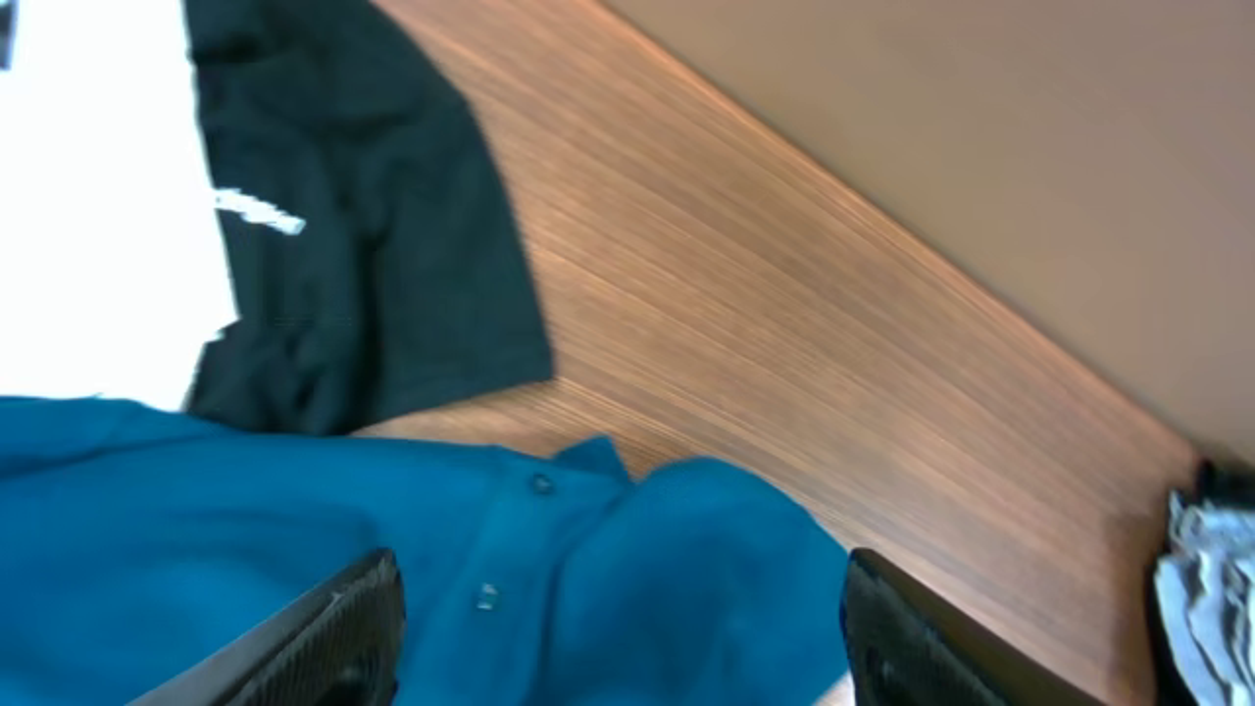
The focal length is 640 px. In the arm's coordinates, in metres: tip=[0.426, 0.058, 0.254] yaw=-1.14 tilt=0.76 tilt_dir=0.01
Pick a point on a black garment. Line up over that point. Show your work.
Black garment: pixel (389, 326)
Going straight down, the gripper lands at: (453, 522)
Offset right in the image ~ -0.036 m
Offset up in the image ~ 0.100 m
Image right, in the arm's axes = (cos(yaw), sin(yaw)) = (cos(-1.14), sin(-1.14)) = (0.418, -0.909)
Image up, in the arm's axes = (-sin(yaw), cos(yaw)) = (0.909, 0.418)
Move = offset right * image right + offset up * image up = -0.036 * (0.418, -0.909) + 0.100 * (0.909, 0.418) = (0.076, 0.075) m
Target = tip + move = (0.426, 0.058) + (0.076, 0.075) = (0.502, 0.133) m
Distance to move = sqrt(0.076**2 + 0.075**2) = 0.107 m
Lined up before moving (within 0.02 m)? 0.107 >= 0.02, so no
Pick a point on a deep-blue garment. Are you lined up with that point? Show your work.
Deep-blue garment: pixel (663, 577)
Going straight down, the gripper lands at: (453, 522)
Offset right in the image ~ 0.103 m
Offset up in the image ~ -0.027 m
Image right, in the arm's axes = (cos(yaw), sin(yaw)) = (cos(-1.14), sin(-1.14)) = (0.418, -0.909)
Image up, in the arm's axes = (-sin(yaw), cos(yaw)) = (0.909, 0.418)
Move = offset right * image right + offset up * image up = 0.103 * (0.418, -0.909) + (-0.027) * (0.909, 0.418) = (0.019, -0.105) m
Target = tip + move = (0.426, 0.058) + (0.019, -0.105) = (0.445, -0.047) m
Distance to move = sqrt(0.019**2 + (-0.105)**2) = 0.107 m
Lined up (within 0.02 m)? 0.107 >= 0.02, so no
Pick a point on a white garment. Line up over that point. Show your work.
White garment: pixel (114, 281)
Going straight down, the gripper lands at: (453, 522)
Offset right in the image ~ -0.155 m
Offset up in the image ~ 0.105 m
Image right, in the arm's axes = (cos(yaw), sin(yaw)) = (cos(-1.14), sin(-1.14)) = (0.418, -0.909)
Image up, in the arm's axes = (-sin(yaw), cos(yaw)) = (0.909, 0.418)
Move = offset right * image right + offset up * image up = -0.155 * (0.418, -0.909) + 0.105 * (0.909, 0.418) = (0.031, 0.185) m
Target = tip + move = (0.426, 0.058) + (0.031, 0.185) = (0.457, 0.243) m
Distance to move = sqrt(0.031**2 + 0.185**2) = 0.188 m
Lined up before moving (within 0.02 m)? 0.188 >= 0.02, so no
